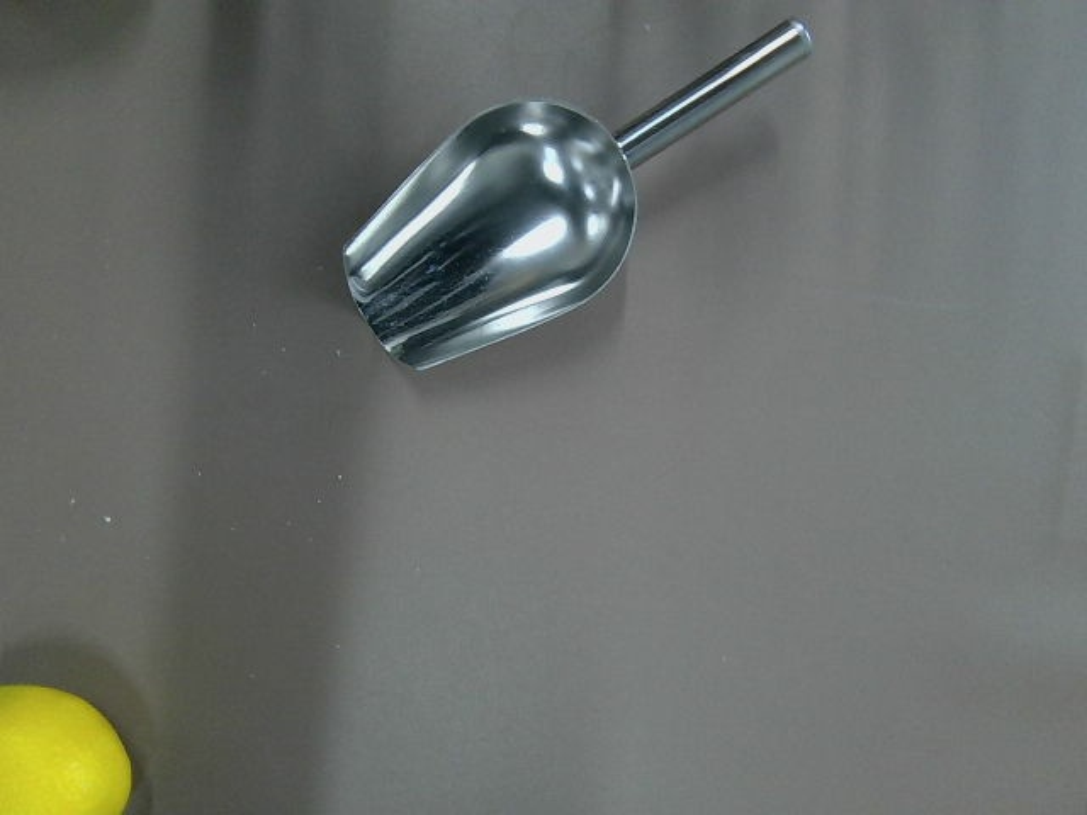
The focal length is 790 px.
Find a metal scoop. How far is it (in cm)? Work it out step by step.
Location: (512, 224)
Opposite edges: (512, 104), (634, 226)
Apparent size = √((634 - 512)² + (226 - 104)²) = 173 px
Physical size ≈ 7.9 cm
Distance from the camera = focal length · physical size / apparent size = 790 · 7.9 / 173 = 36.1 cm
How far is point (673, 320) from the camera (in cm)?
39.8
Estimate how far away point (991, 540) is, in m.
0.408
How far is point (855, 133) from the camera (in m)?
0.397
